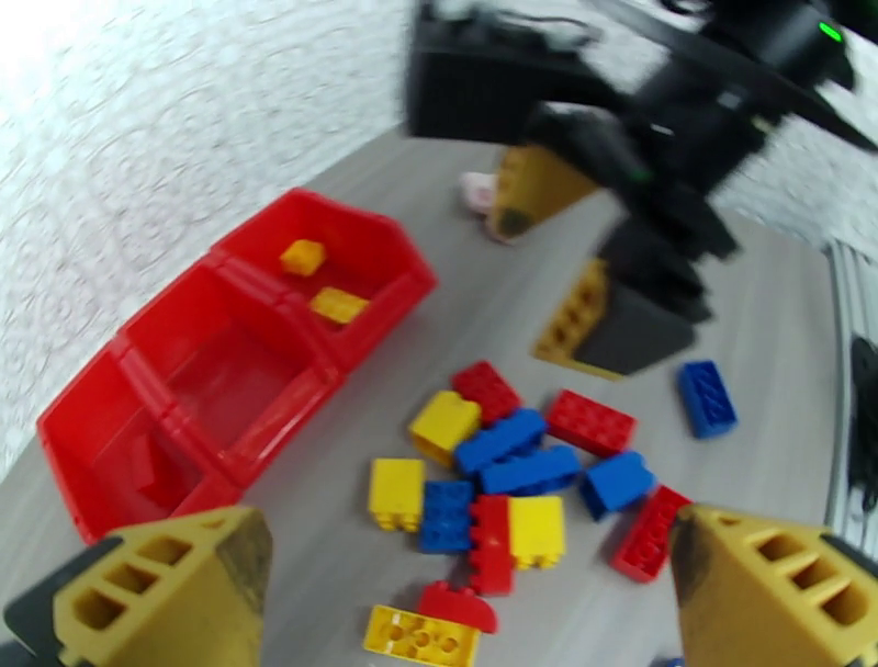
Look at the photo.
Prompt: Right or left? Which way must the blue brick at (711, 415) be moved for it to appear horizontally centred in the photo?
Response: left

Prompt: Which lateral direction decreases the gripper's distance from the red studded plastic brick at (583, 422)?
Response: right

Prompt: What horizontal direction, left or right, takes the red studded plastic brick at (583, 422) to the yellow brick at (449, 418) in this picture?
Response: left

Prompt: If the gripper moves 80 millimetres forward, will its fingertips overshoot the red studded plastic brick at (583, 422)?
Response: No.

